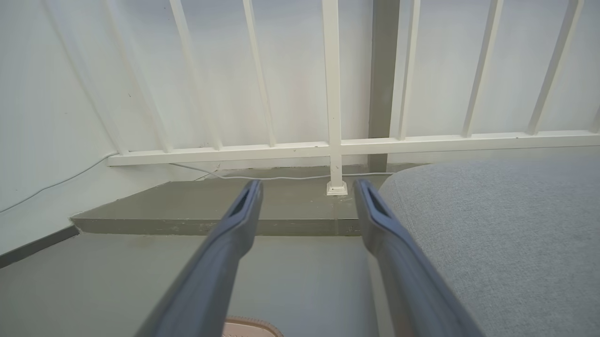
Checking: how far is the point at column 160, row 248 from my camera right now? 76.2 centimetres
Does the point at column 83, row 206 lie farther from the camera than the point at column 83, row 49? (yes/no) Yes
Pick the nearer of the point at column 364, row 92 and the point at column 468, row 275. The point at column 468, row 275
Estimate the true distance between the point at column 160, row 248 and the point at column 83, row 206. 39.1 centimetres
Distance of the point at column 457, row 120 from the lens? 86.1 centimetres
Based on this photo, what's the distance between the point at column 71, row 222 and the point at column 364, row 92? 122.6 centimetres
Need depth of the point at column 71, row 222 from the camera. 84.1 centimetres
